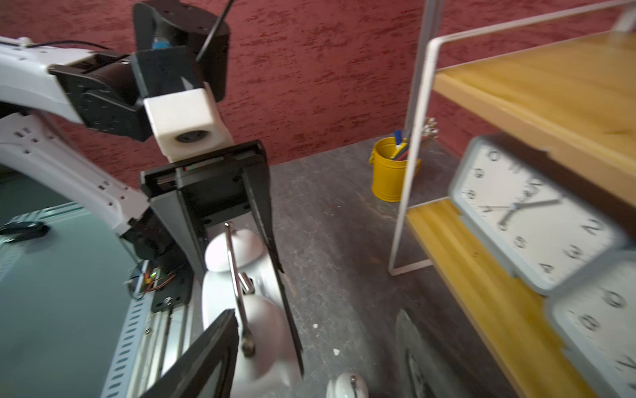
**Question:** How far does the TCP still need to travel forward to reach the level of the white clock at [542, 231]?
**Answer:** 0.115 m

**Question:** Operator check: the yellow pen bucket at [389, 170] left or right of TCP?
**Answer:** right

**Question:** left/right distance from the fingertips to the white clock at [542, 231]
**Answer:** right 0.216 m

